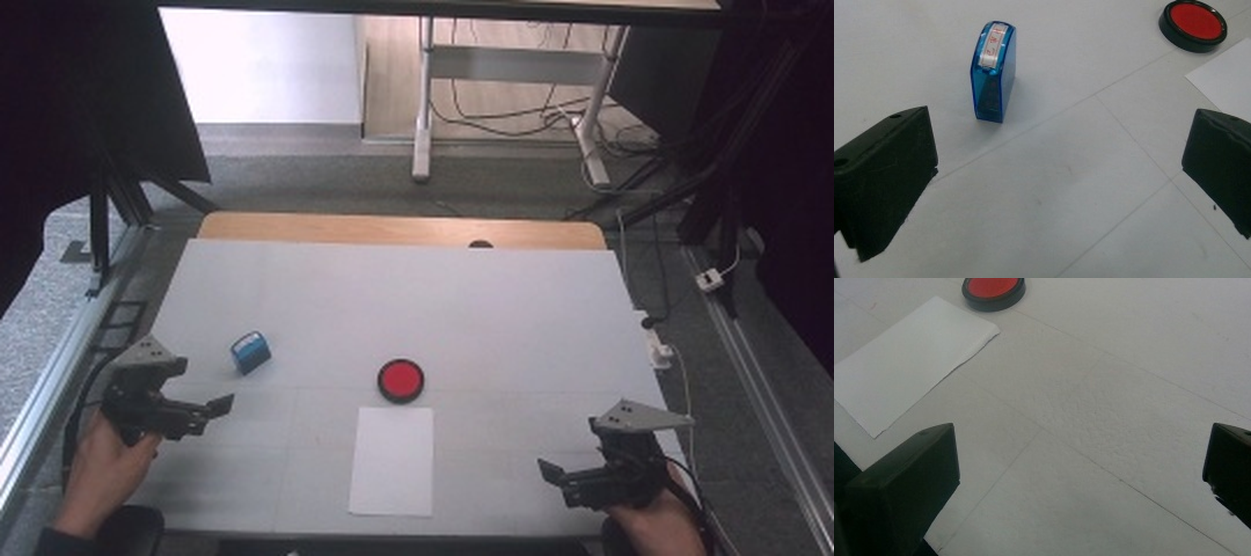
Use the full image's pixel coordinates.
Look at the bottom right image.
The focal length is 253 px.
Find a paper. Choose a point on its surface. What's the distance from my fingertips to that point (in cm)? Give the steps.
Where the fingertips would meet: at (1077, 431), depth: about 11.2 cm
Paper: at (904, 365), depth: about 24.0 cm
Ahead = object depth - fingertip depth = 24.0 - 11.2 = 12.8 cm
Right of the fingertips: about -15.6 cm
Down from the fingertips: about -5.6 cm
Distance = sqrt(ahead^2 + right^2 + down^2) = sqrt(12.8^2 + (-15.6)^2 + (-5.6)^2) = 20.9 cm
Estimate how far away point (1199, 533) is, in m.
0.152
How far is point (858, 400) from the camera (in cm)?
22.4
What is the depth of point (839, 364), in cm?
24.8
